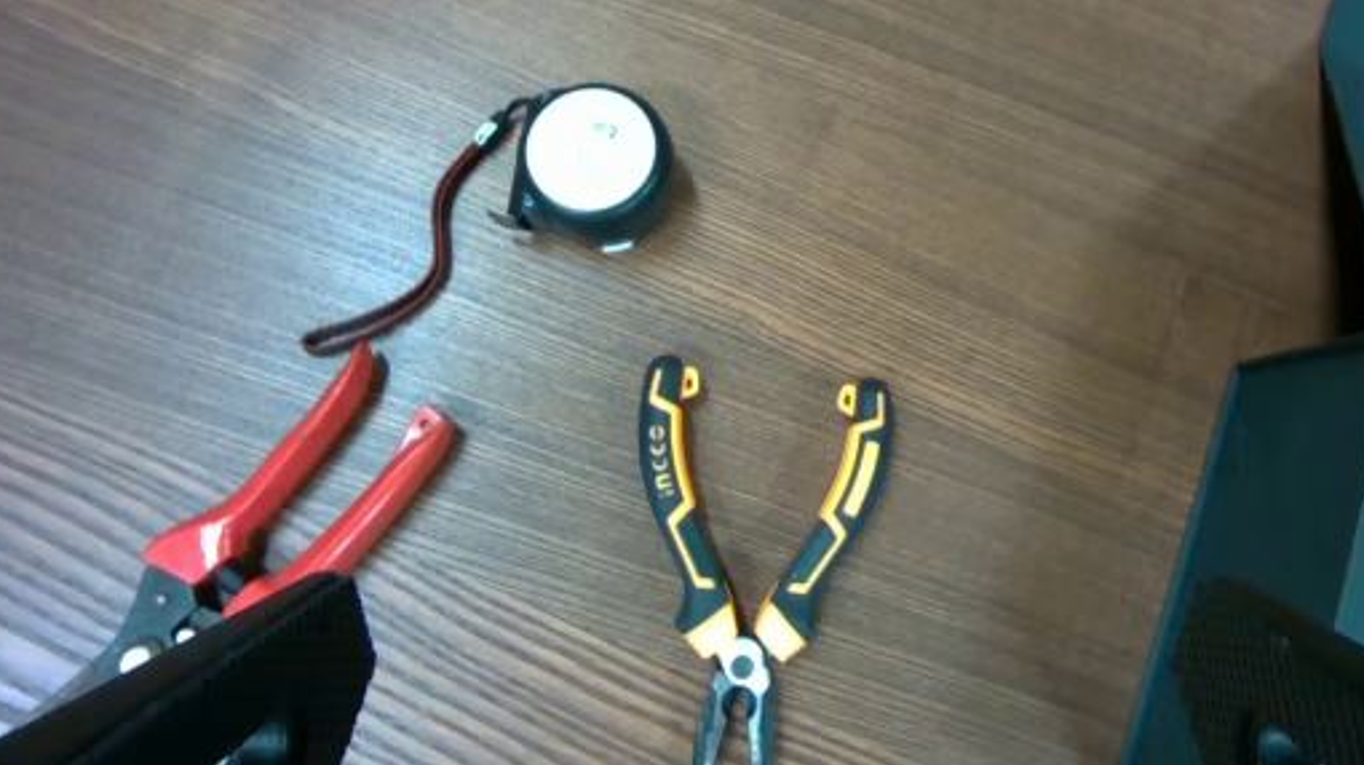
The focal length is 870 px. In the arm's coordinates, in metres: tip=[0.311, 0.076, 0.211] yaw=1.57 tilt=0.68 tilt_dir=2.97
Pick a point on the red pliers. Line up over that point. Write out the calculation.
Red pliers: pixel (204, 581)
Where the gripper would land: (695, 536)
Gap right in the image ≈ -0.157 m
Gap up in the image ≈ -0.015 m
Image right, in the arm's axes = (cos(yaw), sin(yaw)) = (cos(1.57), sin(1.57)) = (0.001, 1.000)
Image up, in the arm's axes = (-sin(yaw), cos(yaw)) = (-1.000, 0.001)
Move = gap right * image right + gap up * image up = -0.157 * (0.001, 1.000) + (-0.015) * (-1.000, 0.001) = (0.015, -0.157) m
Goal = tip + move = (0.311, 0.076) + (0.015, -0.157) = (0.326, -0.081) m
Length of the move = sqrt(0.015^2 + (-0.157)^2) = 0.158 m
Lined up already (within 0.02 m)? 0.158 >= 0.02, so no
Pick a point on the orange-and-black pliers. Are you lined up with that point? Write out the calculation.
Orange-and-black pliers: pixel (787, 616)
Where the gripper would land: (695, 536)
Gap right in the image ≈ 0.032 m
Gap up in the image ≈ -0.026 m
Image right, in the arm's axes = (cos(yaw), sin(yaw)) = (cos(1.57), sin(1.57)) = (0.001, 1.000)
Image up, in the arm's axes = (-sin(yaw), cos(yaw)) = (-1.000, 0.001)
Move = gap right * image right + gap up * image up = 0.032 * (0.001, 1.000) + (-0.026) * (-1.000, 0.001) = (0.026, 0.032) m
Goal = tip + move = (0.311, 0.076) + (0.026, 0.032) = (0.337, 0.108) m
Length of the move = sqrt(0.026^2 + 0.032^2) = 0.041 m
Lined up (within 0.02 m)? 0.041 >= 0.02, so no
